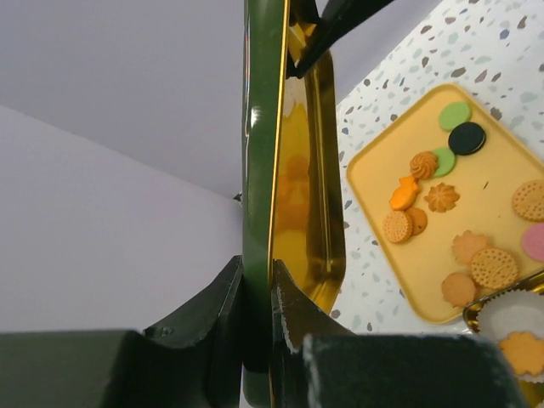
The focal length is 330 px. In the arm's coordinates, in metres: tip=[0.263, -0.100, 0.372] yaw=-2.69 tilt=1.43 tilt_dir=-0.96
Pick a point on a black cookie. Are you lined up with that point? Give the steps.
Black cookie: at (467, 138)
Spot straight below the gripper: (501, 337)
Gap right in the image: about 0.038 m (as if seen from straight overhead; perspective puts the point's pixel left of the landing spot)
Gap up in the image: about 0.247 m
Image right, in the arm's axes = (cos(yaw), sin(yaw)) = (cos(-2.69), sin(-2.69)) = (-0.900, -0.436)
Image up, in the arm's axes = (-sin(yaw), cos(yaw)) = (0.436, -0.900)
Move = gap right * image right + gap up * image up = 0.038 * (-0.900, -0.436) + 0.247 * (0.436, -0.900) = (0.073, -0.239) m
Target = tip + move = (0.263, -0.100) + (0.073, -0.239) = (0.336, -0.339) m
Length of the move = sqrt(0.073^2 + (-0.239)^2) = 0.250 m
Lined up (within 0.02 m)? 0.250 >= 0.02, so no
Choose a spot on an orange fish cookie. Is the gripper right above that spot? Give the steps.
Orange fish cookie: at (403, 197)
Spot straight below the gripper: (501, 337)
Gap right in the image: about -0.066 m
Gap up in the image: about 0.198 m
Image right, in the arm's axes = (cos(yaw), sin(yaw)) = (cos(-2.69), sin(-2.69)) = (-0.900, -0.436)
Image up, in the arm's axes = (-sin(yaw), cos(yaw)) = (0.436, -0.900)
Move = gap right * image right + gap up * image up = -0.066 * (-0.900, -0.436) + 0.198 * (0.436, -0.900) = (0.146, -0.149) m
Target = tip + move = (0.263, -0.100) + (0.146, -0.149) = (0.409, -0.249) m
Length of the move = sqrt(0.146^2 + (-0.149)^2) = 0.209 m
Lined up (within 0.02 m)? 0.209 >= 0.02, so no
